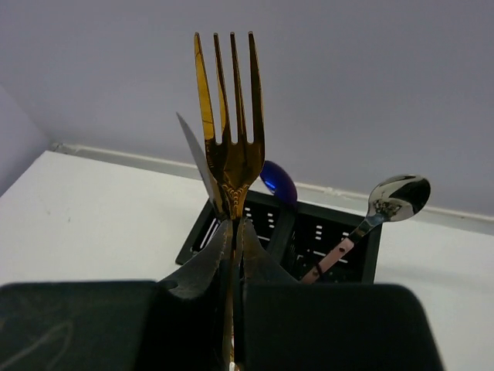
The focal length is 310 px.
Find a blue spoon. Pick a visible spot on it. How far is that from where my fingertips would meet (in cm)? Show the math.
Where the fingertips would meet: pixel (237, 227), depth ≈ 14.9 cm
Blue spoon: pixel (277, 182), depth ≈ 31.4 cm
Ahead = object depth - fingertip depth = 31.4 - 14.9 = 16.5 cm
Right of the fingertips ≈ 3.5 cm
Down from the fingertips ≈ -2.5 cm
Total distance = √(ahead² + right² + down²) = √(16.5² + 3.5² + (-2.5)²) = 17.1 cm
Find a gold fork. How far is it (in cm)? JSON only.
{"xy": [231, 148], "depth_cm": 13.5}
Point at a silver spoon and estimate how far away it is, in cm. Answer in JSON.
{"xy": [397, 198], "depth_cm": 26.0}
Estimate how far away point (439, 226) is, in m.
0.433
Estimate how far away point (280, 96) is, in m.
0.402
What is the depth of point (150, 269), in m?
0.451
